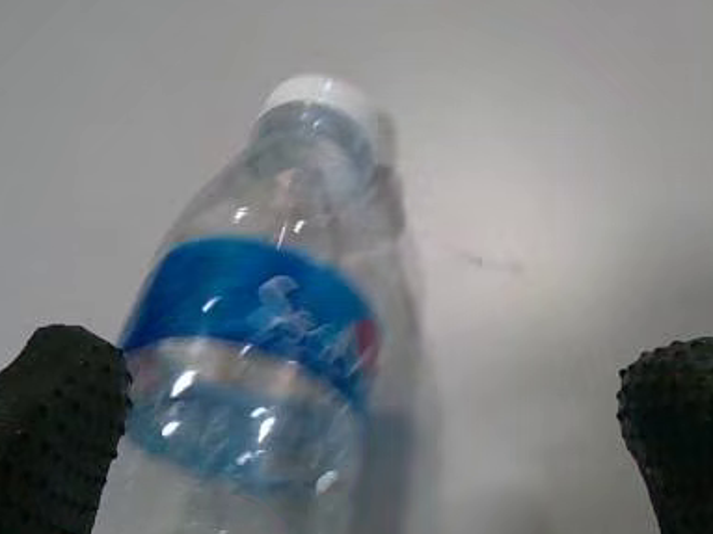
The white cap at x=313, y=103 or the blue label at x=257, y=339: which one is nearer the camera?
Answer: The blue label sits closer.
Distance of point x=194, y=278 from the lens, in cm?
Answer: Somewhere near 14.0 cm.
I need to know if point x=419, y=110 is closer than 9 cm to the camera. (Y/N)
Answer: N.
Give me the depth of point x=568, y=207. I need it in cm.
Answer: Somewhere near 18.2 cm.
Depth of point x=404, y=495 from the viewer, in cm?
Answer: I'd estimate 16.0 cm.
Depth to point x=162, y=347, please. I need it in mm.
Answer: 133 mm, roughly.
